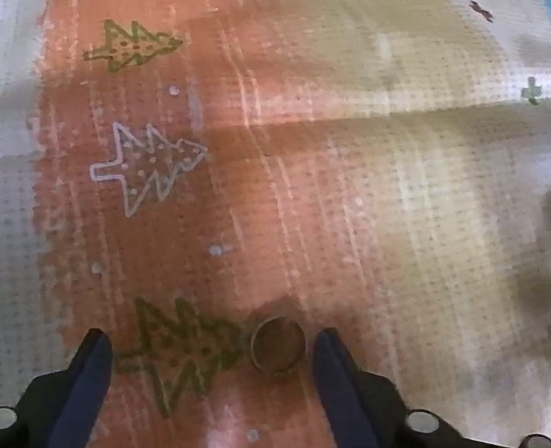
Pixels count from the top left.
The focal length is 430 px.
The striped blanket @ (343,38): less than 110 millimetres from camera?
No

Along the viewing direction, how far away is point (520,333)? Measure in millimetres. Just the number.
147

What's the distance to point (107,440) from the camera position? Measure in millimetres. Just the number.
111

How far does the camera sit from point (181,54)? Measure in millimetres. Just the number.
164

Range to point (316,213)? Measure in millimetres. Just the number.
148

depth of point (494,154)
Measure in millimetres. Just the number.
170

